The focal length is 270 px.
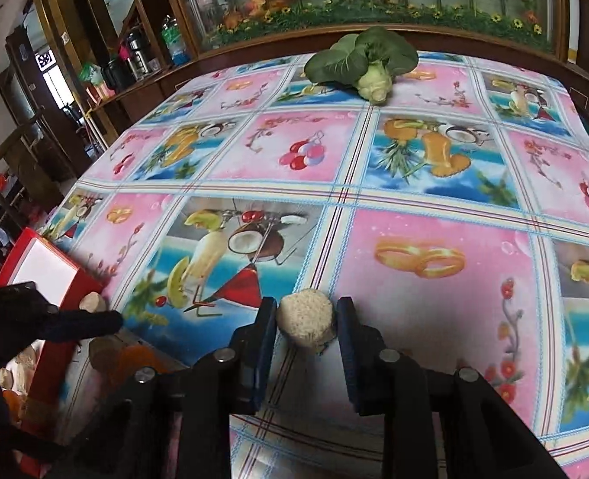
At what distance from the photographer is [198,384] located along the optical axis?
0.210 ft

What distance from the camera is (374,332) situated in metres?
0.092

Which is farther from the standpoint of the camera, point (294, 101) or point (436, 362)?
point (294, 101)

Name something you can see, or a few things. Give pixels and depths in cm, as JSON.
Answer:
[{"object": "leafy green vegetable", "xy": [366, 64], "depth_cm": 24.2}]

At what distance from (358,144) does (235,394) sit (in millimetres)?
213

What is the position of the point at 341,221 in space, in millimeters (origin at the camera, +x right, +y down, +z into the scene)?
(30, -12, 169)

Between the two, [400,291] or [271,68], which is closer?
[400,291]

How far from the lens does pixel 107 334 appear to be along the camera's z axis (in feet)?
0.446

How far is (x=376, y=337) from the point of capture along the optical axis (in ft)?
0.293

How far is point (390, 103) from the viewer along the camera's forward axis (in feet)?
0.858

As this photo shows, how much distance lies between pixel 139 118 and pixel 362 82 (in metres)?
1.643

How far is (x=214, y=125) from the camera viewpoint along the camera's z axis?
0.321m

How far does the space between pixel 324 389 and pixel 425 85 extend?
0.359 metres

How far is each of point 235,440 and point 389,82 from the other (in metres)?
0.337

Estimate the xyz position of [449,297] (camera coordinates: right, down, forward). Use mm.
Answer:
(82, 31, 121)

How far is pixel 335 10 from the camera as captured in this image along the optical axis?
32.48 inches

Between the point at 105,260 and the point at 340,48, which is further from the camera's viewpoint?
the point at 340,48

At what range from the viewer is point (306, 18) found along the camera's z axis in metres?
0.879
